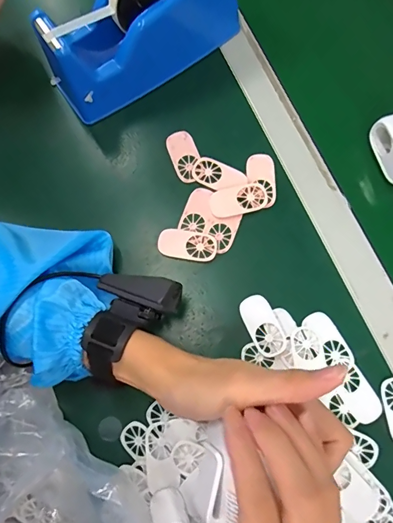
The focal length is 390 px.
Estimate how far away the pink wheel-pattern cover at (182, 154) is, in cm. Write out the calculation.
Edge pixels: (175, 132), (194, 181)
True span: about 5.6 cm
Span in the image = sqrt((194 - 175)^2 + (181 - 132)^2) = 53 px
Depth = focal length * true span / span in the image = 390 * 5.6 / 53 = 41.2 cm
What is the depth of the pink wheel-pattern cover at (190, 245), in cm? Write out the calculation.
Edge pixels: (157, 240), (217, 250)
True span: about 6.0 cm
Span in the image = sqrt((217 - 157)^2 + (250 - 240)^2) = 61 px
Depth = focal length * true span / span in the image = 390 * 6.0 / 61 = 38.4 cm
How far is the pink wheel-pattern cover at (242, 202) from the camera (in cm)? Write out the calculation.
Edge pixels: (209, 207), (266, 193)
True span: about 5.9 cm
Span in the image = sqrt((266 - 209)^2 + (207 - 193)^2) = 59 px
Depth = focal length * true span / span in the image = 390 * 5.9 / 59 = 39.0 cm
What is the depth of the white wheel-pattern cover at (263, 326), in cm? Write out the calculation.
Edge pixels: (249, 297), (277, 356)
True span: about 6.2 cm
Span in the image = sqrt((277 - 249)^2 + (356 - 297)^2) = 65 px
Depth = focal length * true span / span in the image = 390 * 6.2 / 65 = 37.2 cm
